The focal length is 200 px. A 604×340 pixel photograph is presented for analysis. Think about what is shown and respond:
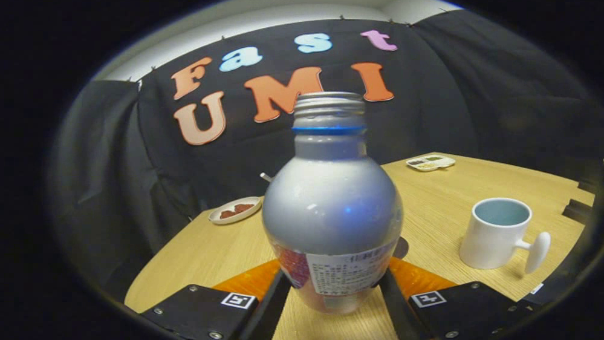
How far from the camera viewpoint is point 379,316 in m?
0.132

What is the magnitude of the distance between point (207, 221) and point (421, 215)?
0.675 m

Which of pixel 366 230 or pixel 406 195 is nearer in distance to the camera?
pixel 366 230

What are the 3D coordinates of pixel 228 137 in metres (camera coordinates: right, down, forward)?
(-0.309, -0.162, 0.786)

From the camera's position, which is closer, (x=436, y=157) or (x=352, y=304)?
(x=352, y=304)

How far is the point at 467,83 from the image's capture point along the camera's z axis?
0.589m

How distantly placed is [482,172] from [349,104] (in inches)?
20.64

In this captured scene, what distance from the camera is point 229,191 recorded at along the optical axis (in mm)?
842

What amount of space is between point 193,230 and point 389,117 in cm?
88.6

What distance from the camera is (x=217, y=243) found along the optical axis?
17.14 inches

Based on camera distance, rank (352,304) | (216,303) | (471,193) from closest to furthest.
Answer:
(216,303) → (352,304) → (471,193)

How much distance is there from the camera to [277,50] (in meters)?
0.690

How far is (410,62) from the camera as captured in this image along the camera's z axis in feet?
2.139

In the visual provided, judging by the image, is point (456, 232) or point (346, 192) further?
point (456, 232)

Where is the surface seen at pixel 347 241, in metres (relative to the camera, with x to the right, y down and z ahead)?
(0.017, 0.031, 0.069)

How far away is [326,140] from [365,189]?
27mm

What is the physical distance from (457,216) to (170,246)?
74.7cm

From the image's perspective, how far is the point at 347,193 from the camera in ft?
0.236

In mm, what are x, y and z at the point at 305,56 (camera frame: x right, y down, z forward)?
(-6, -537, 692)

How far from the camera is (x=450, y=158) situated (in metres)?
0.490

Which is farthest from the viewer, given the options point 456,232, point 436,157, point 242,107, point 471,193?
point 242,107

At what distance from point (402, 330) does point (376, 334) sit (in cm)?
10.9

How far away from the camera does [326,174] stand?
0.251 ft
